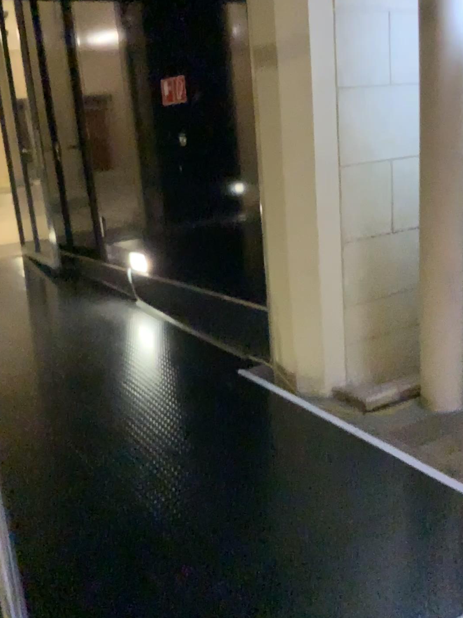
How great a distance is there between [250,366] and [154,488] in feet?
4.74

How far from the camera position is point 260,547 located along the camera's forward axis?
2.46 meters

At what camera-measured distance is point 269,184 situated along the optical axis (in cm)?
373

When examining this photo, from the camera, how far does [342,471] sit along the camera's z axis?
2928 millimetres

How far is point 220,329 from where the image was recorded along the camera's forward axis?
14.2ft

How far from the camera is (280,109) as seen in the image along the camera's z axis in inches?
141

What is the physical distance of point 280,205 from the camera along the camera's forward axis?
3.74 meters

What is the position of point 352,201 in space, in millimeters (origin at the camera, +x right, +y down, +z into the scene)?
(654, -579, 3818)

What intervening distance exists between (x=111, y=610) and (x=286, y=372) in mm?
2051

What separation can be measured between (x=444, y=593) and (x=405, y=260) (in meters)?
2.28

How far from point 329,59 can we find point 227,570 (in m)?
2.51

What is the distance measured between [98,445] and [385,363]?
179 cm

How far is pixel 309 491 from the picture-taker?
2.80m

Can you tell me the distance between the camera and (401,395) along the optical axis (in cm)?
391

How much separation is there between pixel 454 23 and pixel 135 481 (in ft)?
8.07

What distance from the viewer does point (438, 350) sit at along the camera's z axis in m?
3.54

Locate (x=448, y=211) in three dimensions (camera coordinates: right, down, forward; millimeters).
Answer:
(1029, -463, 3357)

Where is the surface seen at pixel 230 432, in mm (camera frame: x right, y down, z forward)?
(-4, 583, 3318)
